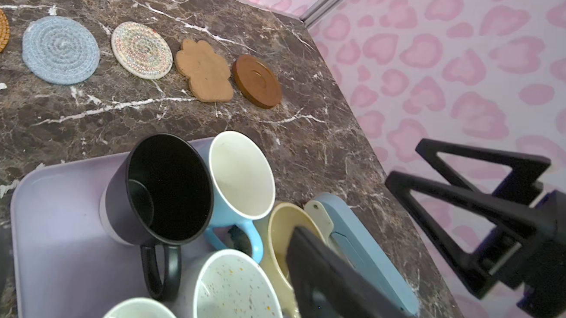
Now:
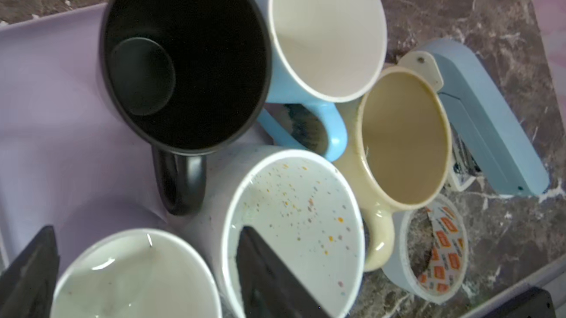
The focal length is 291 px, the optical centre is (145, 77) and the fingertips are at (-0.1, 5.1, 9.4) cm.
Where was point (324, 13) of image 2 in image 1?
[239, 168]
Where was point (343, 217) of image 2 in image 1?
[269, 305]
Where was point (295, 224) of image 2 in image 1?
[238, 314]
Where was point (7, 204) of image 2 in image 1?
[29, 308]
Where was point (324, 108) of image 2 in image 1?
[247, 225]
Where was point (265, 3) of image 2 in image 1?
[207, 159]
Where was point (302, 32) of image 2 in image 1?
[229, 178]
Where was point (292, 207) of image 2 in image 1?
[235, 300]
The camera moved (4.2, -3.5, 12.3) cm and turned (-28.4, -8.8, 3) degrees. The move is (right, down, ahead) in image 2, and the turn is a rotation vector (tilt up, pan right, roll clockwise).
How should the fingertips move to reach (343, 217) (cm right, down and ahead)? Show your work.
Same point in image 1: (269, 305)
Lens distortion: small, but non-square pixels can throw off triangulation
Estimated depth ~ 16.8 cm
Right of the camera ~ 11.5 cm
Down from the camera ~ 7.6 cm
Offset = (right, down, depth) - fingertips = (11.5, 7.6, 16.8) - (-0.1, 5.1, 9.4) = (11.6, 2.5, 7.4) cm
Would closing now pinch that exact spot? no
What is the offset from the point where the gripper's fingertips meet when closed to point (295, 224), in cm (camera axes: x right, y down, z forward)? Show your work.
Same point in image 1: (238, 314)
Lens distortion: small, but non-square pixels can throw off triangulation
Estimated depth ~ 20.1 cm
Right of the camera ~ 10.4 cm
Down from the camera ~ 9.5 cm
Offset = (right, down, depth) - fingertips = (10.4, 9.5, 20.1) - (-0.1, 5.1, 9.4) = (10.5, 4.4, 10.7) cm
Would closing now pinch that exact spot? no
